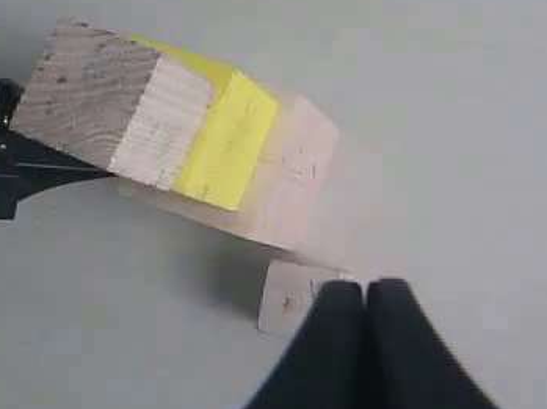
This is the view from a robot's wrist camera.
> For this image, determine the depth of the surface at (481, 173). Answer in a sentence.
Looking through the camera, the surface at (481, 173) is about 42.6 centimeters away.
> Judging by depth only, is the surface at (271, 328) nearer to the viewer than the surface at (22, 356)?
yes
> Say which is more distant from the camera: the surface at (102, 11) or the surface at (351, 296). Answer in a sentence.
Looking at the surface at (102, 11) and the surface at (351, 296), the one further back is the surface at (102, 11).
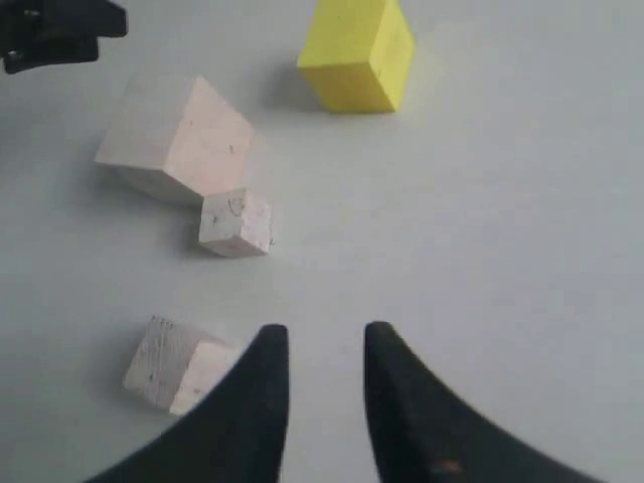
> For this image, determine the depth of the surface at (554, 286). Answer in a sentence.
Looking through the camera, the surface at (554, 286) is about 28.6 centimeters away.
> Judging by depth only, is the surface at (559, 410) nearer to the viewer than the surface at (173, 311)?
yes
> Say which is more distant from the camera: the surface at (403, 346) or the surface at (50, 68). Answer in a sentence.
Looking at the surface at (403, 346) and the surface at (50, 68), the one further back is the surface at (50, 68).
